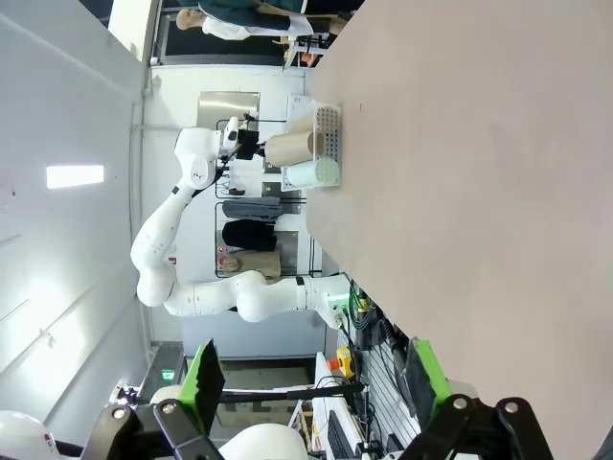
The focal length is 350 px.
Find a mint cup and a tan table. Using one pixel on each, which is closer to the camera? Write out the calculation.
Mint cup: at (311, 172), depth ≈ 81.2 cm
Tan table: at (479, 192), depth ≈ 31.6 cm
Depths: 31.6 < 81.2
Closer to the camera: tan table
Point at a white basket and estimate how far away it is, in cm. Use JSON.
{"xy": [326, 134], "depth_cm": 79.9}
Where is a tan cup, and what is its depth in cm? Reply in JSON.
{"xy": [288, 146], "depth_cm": 83.2}
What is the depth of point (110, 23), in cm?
300.2
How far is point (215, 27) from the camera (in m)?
1.962
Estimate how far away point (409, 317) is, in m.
0.467
